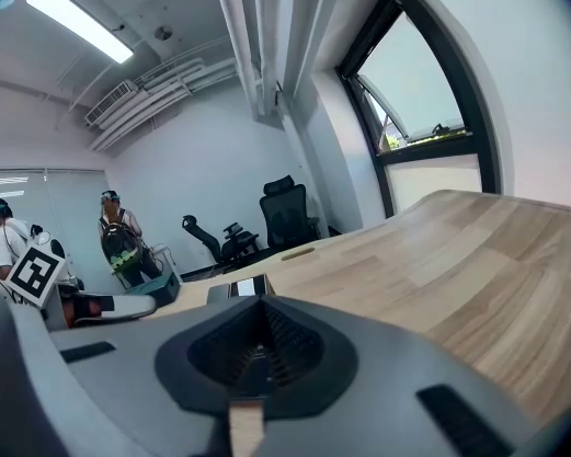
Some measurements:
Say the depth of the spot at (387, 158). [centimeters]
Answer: Close to 114.2 cm.
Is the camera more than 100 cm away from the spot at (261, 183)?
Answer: yes
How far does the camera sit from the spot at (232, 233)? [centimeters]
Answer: It's 182.6 cm away.
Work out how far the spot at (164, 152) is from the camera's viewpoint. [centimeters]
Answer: It's 197.0 cm away.
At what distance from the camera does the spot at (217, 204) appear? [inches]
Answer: Estimated at 88.5 in.
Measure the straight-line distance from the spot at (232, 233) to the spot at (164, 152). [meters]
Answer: Straight line: 1.742 m.
